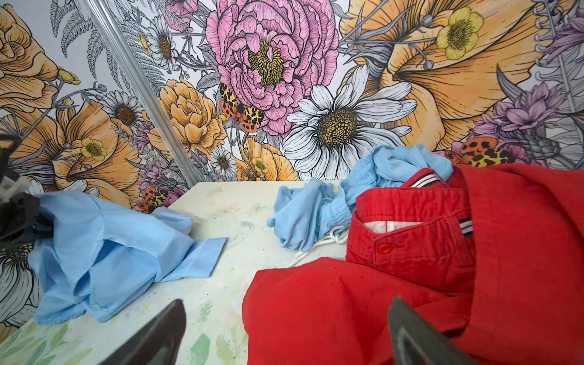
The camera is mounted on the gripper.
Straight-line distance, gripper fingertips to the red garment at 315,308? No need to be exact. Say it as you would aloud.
one hundred fifty-eight millimetres
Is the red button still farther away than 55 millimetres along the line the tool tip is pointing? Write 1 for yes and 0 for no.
1
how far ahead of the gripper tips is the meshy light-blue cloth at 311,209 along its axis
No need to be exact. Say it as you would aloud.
two hundred sixty-eight millimetres
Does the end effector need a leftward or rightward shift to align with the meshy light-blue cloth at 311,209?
right
